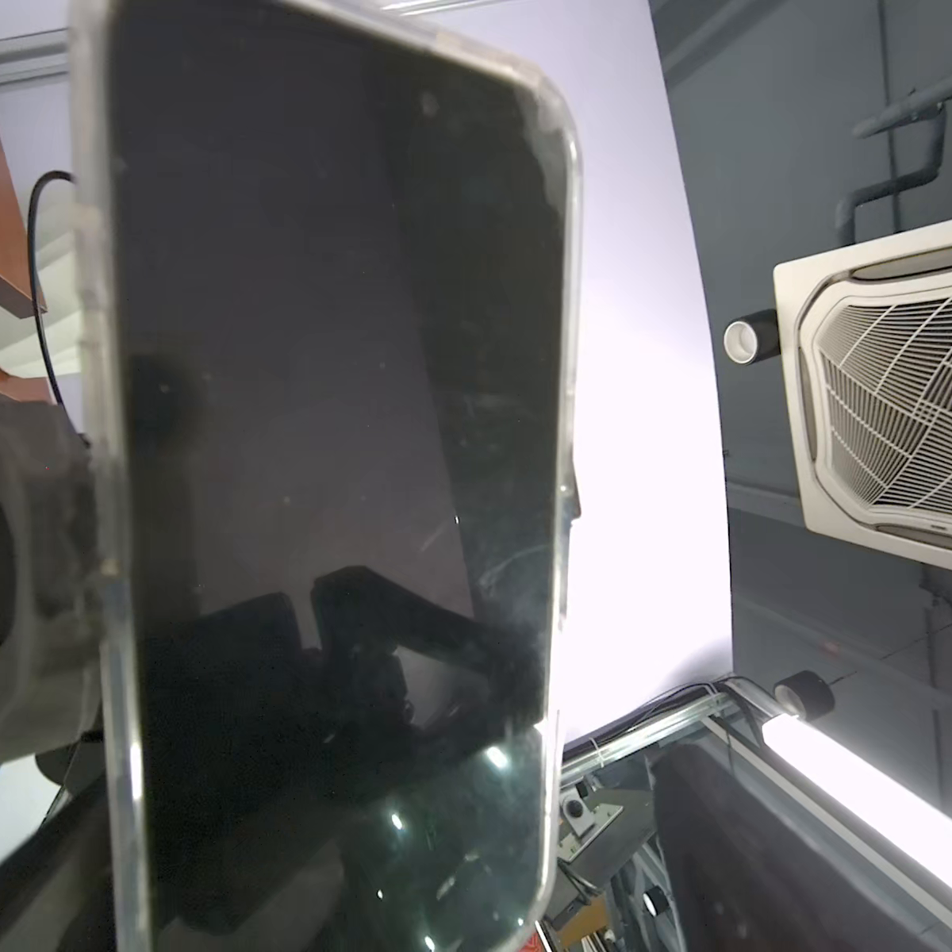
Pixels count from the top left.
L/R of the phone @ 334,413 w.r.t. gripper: left
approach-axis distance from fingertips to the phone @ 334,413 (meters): 0.010
